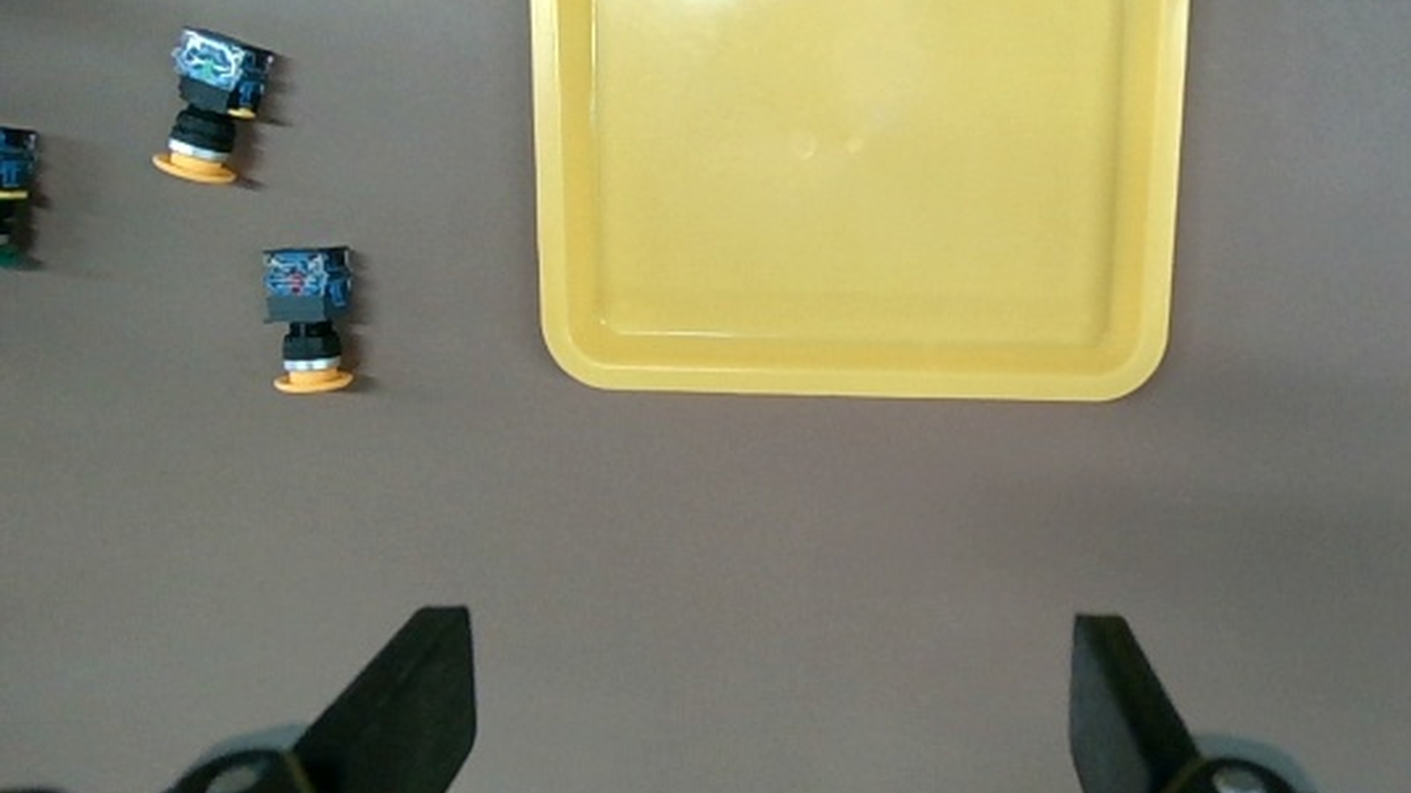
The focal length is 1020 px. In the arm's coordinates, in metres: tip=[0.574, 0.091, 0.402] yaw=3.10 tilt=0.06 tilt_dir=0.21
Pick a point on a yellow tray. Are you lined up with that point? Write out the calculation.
Yellow tray: pixel (854, 380)
Where the gripper would land: (862, 277)
Error right in the picture ≈ -0.004 m
Error up in the picture ≈ -0.052 m
Picture right, in the arm's axes = (cos(yaw), sin(yaw)) = (cos(3.10), sin(3.10)) = (-0.999, 0.042)
Picture up, in the arm's axes = (-sin(yaw), cos(yaw)) = (-0.042, -0.999)
Move = error right · picture right + error up · picture up = -0.004 · (-0.999, 0.042) + (-0.052) · (-0.042, -0.999) = (0.006, 0.052) m
Goal = tip + move = (0.574, 0.091) + (0.006, 0.052) = (0.580, 0.143) m
Length of the move = √(0.006² + 0.052²) = 0.052 m
Lined up (within 0.02 m)? 0.052 ≥ 0.02, so no
